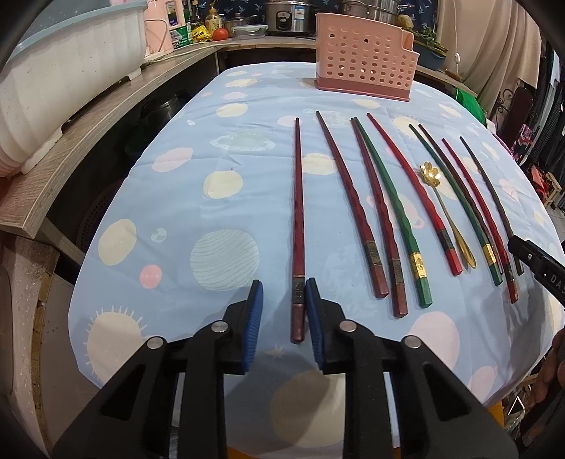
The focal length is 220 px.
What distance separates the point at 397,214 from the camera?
157 mm

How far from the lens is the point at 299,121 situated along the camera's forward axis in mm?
241

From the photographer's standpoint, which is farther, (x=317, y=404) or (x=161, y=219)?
(x=161, y=219)

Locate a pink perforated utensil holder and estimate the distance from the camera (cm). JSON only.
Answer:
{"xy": [366, 69], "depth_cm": 27.3}

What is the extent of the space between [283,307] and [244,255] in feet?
0.141

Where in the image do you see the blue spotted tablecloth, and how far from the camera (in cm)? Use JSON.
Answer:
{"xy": [219, 198], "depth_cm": 17.1}

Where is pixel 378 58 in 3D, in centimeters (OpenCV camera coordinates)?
(15.8, -28.3, 25.2)

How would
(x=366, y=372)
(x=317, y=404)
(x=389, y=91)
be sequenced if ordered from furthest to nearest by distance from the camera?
(x=389, y=91) → (x=317, y=404) → (x=366, y=372)

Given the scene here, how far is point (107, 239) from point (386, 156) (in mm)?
288

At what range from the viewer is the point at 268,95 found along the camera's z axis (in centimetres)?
29.6

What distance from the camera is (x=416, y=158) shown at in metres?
0.205

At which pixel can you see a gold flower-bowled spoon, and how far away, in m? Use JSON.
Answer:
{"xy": [448, 215], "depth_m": 0.158}

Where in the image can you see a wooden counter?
[88, 131]

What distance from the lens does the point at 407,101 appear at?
1.005ft

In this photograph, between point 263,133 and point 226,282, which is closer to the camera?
point 226,282

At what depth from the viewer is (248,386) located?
95mm

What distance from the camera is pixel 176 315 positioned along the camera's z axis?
0.385ft

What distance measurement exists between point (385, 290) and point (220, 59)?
33.88 inches

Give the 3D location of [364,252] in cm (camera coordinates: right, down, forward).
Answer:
(5.6, 1.7, 14.1)

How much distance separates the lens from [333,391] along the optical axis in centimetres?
9.2

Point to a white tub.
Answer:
[60, 81]

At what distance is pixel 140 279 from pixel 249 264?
0.083 metres
